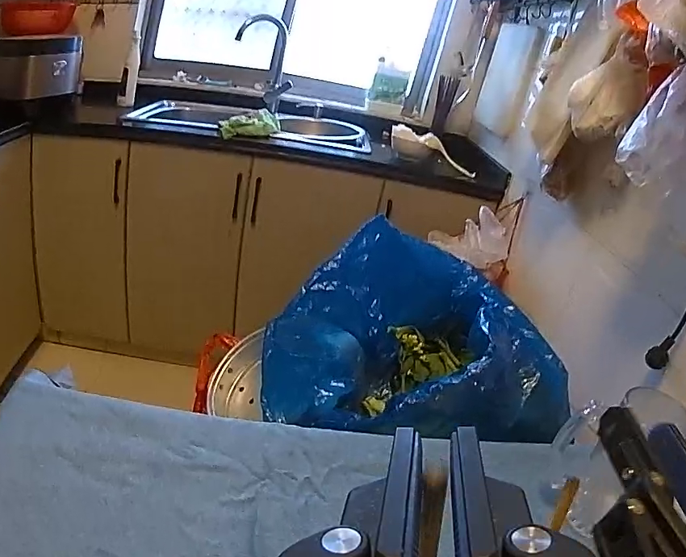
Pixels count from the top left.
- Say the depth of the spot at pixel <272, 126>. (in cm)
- I'd say 135.7 cm.
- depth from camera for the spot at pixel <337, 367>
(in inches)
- Approximately 28.2 in.
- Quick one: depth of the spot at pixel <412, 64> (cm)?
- Roughly 180.4 cm from the viewpoint.
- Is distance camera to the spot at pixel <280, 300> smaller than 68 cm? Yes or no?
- no
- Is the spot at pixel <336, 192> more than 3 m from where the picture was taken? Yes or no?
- no
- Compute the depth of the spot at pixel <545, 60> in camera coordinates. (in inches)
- That's 41.7 in.
